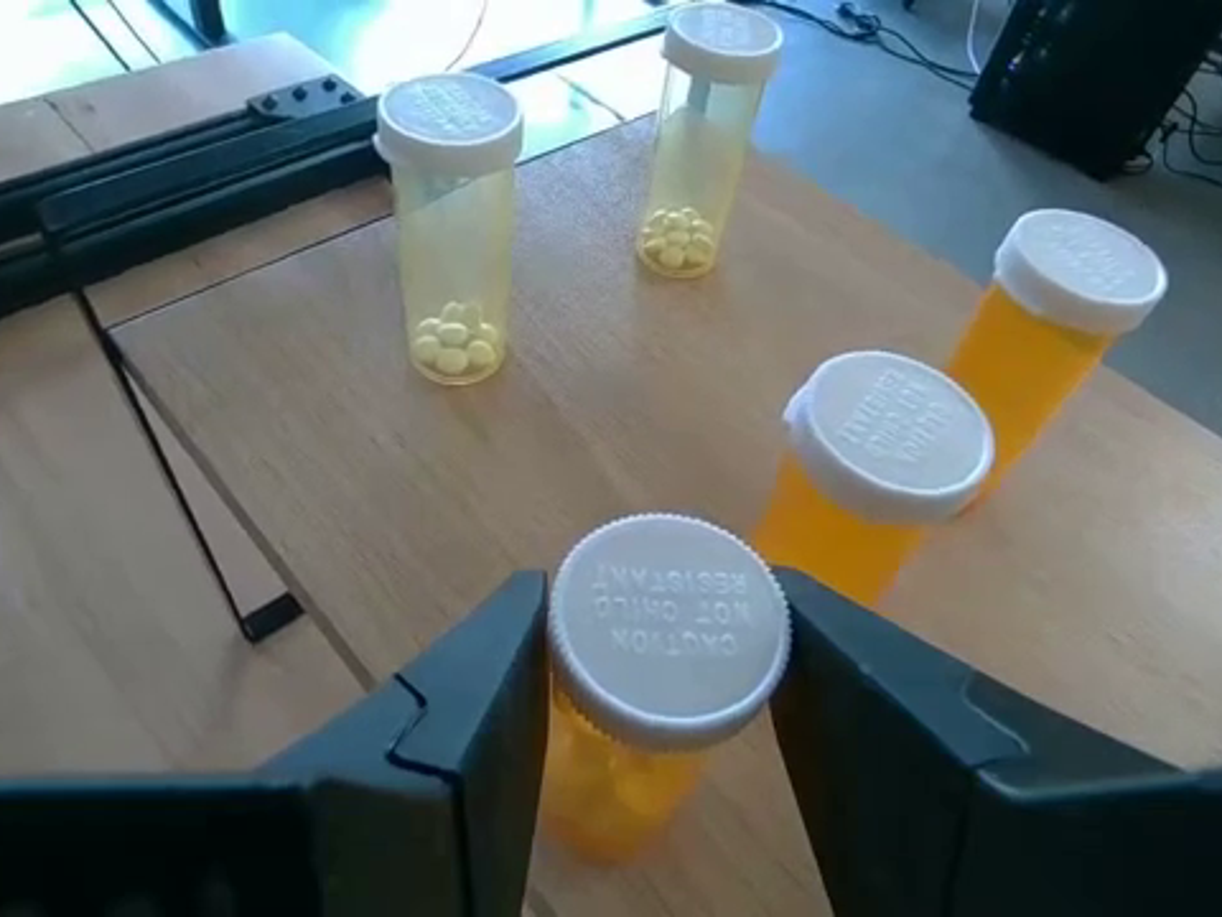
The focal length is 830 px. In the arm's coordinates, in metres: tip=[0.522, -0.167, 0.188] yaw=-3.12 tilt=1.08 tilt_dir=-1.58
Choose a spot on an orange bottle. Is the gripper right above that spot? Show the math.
Orange bottle: pixel (647, 676)
Spot straight below the gripper: (667, 598)
Gap right in the image ≈ -0.005 m
Gap up in the image ≈ -0.019 m
Image right, in the arm's axes = (cos(yaw), sin(yaw)) = (cos(-3.12), sin(-3.12)) = (-1.000, -0.022)
Image up, in the arm's axes = (-sin(yaw), cos(yaw)) = (0.022, -1.000)
Move = gap right × image right + gap up × image up = -0.005 × (-1.000, -0.022) + (-0.019) × (0.022, -1.000) = (0.005, 0.019) m
New position = tip + move = (0.522, -0.167) + (0.005, 0.019) = (0.527, -0.148) m
Distance to move = √(0.005² + 0.019²) = 0.01965 m
Lined up (within 0.02 m)? 0.01965 < 0.02, so yes
